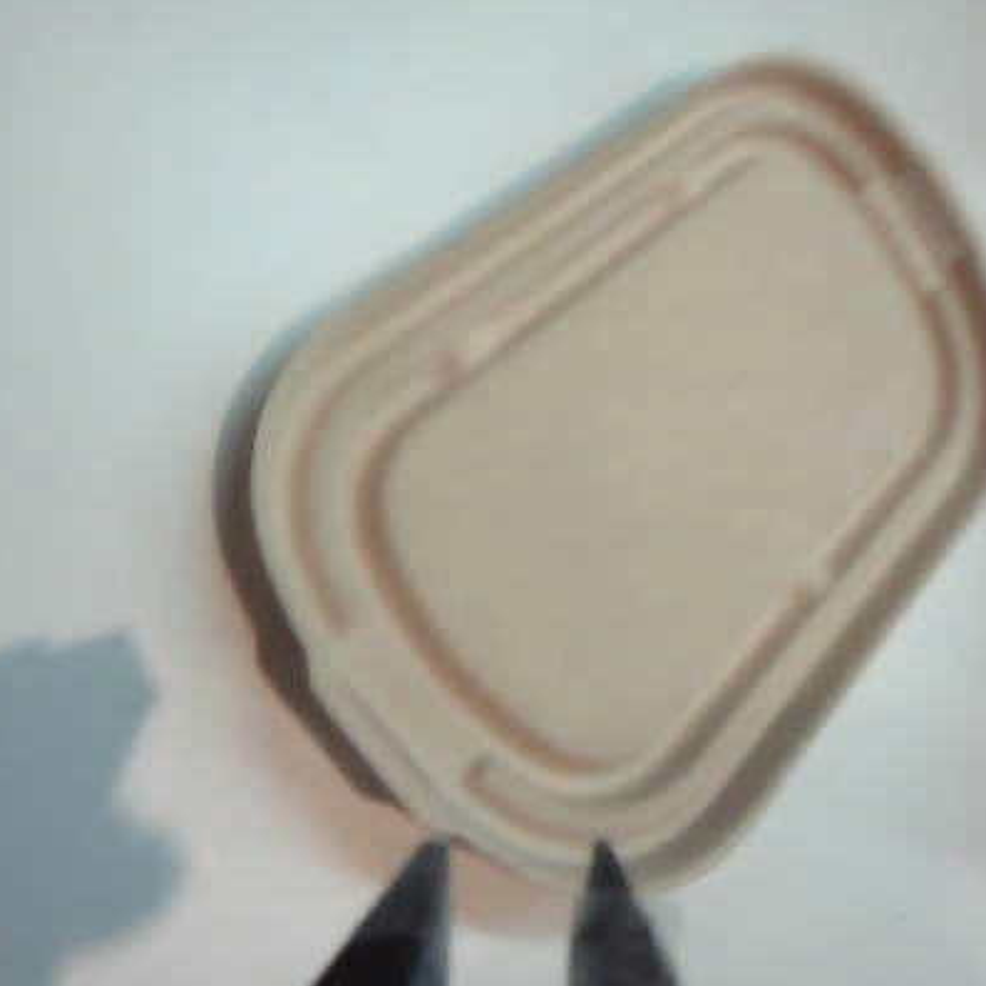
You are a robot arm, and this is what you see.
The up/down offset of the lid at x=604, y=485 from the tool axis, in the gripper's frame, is 1.6 in down.
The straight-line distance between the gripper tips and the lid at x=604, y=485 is 5.4 in.
